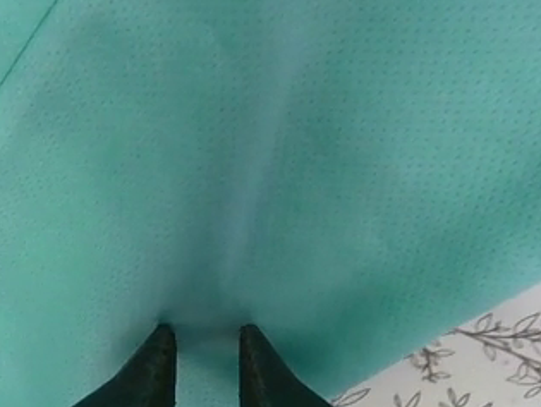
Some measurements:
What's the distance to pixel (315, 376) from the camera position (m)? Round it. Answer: I'd estimate 0.15 metres.
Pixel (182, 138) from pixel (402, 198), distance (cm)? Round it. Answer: Around 4 centimetres, point to point.
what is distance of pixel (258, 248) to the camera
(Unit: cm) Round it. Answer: That's 14 centimetres.
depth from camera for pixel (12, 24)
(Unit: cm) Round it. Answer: 12 centimetres or so.
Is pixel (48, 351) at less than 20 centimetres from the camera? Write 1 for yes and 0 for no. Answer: 1
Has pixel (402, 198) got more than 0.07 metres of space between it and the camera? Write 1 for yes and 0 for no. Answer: 1
